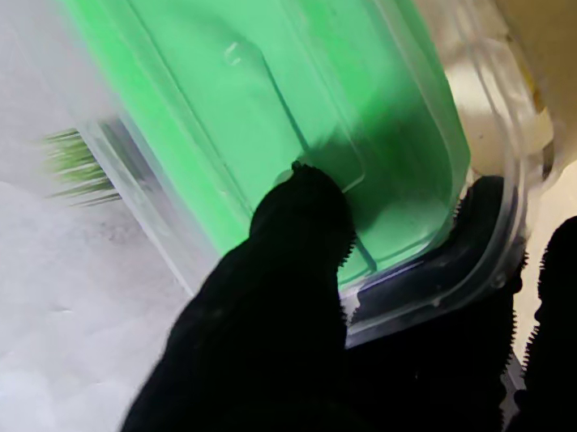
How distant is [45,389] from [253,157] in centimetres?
37.9

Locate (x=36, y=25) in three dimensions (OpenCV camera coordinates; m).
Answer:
(-0.274, -0.213, 0.579)

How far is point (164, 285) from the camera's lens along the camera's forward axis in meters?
0.451

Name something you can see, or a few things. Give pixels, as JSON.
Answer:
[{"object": "tan food container", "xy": [566, 59]}]

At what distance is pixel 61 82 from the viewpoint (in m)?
0.550

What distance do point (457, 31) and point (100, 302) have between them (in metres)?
0.417

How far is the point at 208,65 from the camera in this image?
136 mm

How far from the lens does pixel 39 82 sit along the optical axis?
21.63 inches

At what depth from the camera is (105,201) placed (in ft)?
1.587

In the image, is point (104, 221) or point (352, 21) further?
point (104, 221)

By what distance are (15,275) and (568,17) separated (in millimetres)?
478

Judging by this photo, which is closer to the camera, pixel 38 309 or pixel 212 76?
pixel 212 76

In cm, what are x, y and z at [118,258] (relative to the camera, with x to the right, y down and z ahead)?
(-15.4, 4.1, 46.1)

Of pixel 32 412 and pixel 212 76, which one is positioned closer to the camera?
pixel 212 76

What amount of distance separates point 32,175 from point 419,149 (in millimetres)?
482

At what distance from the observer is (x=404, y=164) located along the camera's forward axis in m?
0.113

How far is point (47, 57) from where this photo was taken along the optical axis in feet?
1.848

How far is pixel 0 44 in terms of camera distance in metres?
0.565
